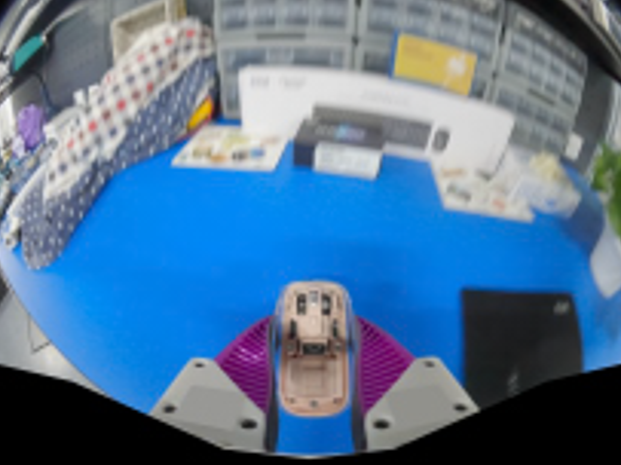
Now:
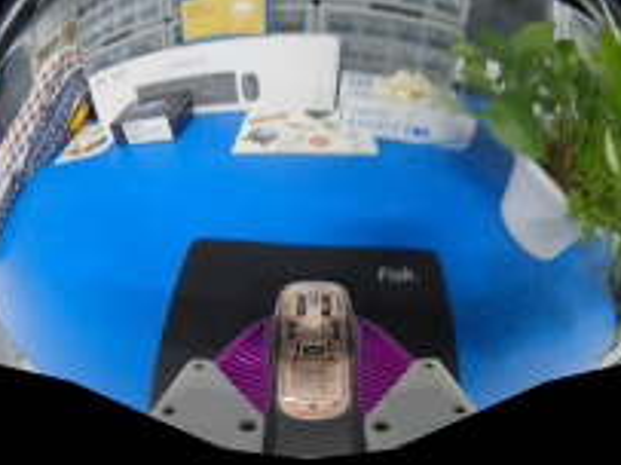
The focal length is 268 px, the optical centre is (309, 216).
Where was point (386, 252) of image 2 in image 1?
[556, 294]
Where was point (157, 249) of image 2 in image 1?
[429, 297]
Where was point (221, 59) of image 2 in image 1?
[424, 107]
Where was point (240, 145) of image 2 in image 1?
[447, 198]
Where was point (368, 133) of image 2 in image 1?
[524, 200]
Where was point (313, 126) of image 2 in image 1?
[488, 188]
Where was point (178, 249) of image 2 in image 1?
[450, 297]
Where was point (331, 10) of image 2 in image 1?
[503, 87]
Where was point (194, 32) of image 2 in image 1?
[405, 71]
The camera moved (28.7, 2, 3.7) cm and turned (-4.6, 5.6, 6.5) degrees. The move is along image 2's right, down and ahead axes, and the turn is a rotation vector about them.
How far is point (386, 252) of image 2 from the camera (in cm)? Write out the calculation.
Same point in image 1: (556, 294)
Lens distortion: too large to triangulate
Depth by eye ≈ 26.2 cm
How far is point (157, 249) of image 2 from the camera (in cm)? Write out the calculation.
Same point in image 1: (429, 297)
Lens distortion: too large to triangulate
Depth by eye ≈ 26.0 cm
